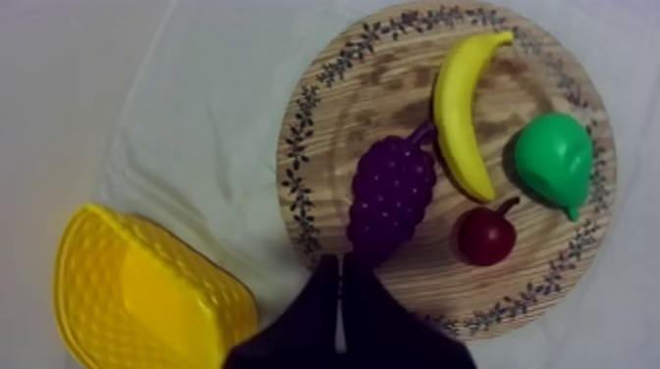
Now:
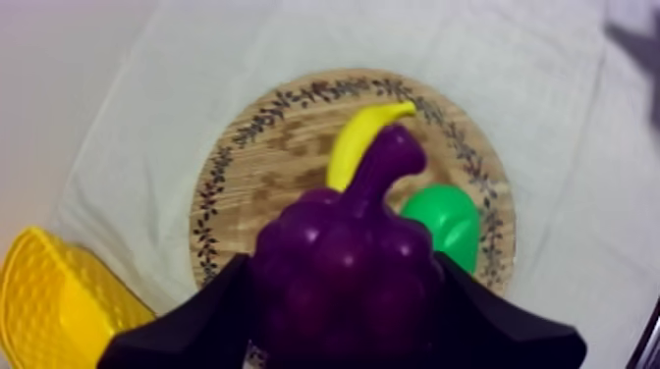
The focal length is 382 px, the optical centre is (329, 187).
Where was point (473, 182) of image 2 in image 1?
[575, 110]
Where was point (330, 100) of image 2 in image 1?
[423, 31]
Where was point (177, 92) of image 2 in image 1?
[238, 35]
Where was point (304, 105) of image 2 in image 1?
[395, 37]
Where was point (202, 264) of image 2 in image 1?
[297, 218]
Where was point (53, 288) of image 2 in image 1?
[112, 269]
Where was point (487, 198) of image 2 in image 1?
[589, 126]
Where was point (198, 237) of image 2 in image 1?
[289, 189]
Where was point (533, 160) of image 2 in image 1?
[623, 89]
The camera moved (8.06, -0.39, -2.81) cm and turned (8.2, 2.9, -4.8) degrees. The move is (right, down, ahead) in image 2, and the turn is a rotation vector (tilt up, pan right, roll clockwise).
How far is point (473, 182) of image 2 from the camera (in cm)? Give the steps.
Same point in image 1: (575, 110)
Lens distortion: too large to triangulate
Depth by eye ≈ 33.8 cm
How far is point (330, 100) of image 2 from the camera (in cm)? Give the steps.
Same point in image 1: (423, 31)
Lens distortion: too large to triangulate
Depth by eye ≈ 38.3 cm
